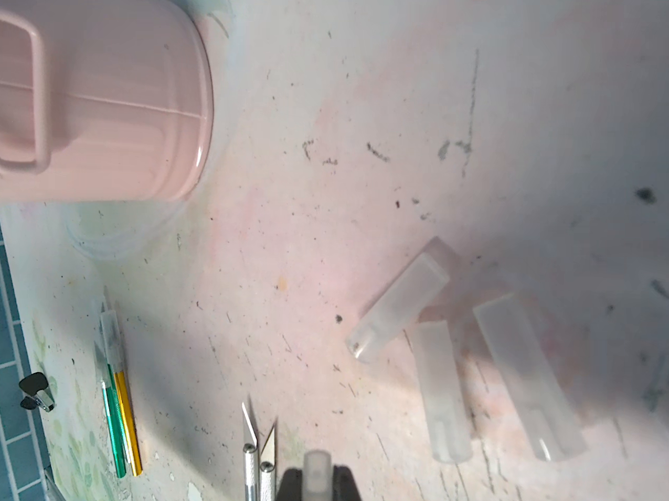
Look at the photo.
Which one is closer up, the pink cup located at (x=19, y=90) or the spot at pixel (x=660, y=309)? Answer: The spot at pixel (x=660, y=309).
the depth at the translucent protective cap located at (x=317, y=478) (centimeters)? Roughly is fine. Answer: About 8 cm.
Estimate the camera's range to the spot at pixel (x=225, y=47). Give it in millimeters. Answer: About 160 mm.
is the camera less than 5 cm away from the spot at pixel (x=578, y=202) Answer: No.
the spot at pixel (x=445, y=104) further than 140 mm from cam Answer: No.
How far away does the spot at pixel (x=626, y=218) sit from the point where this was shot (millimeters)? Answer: About 89 mm.
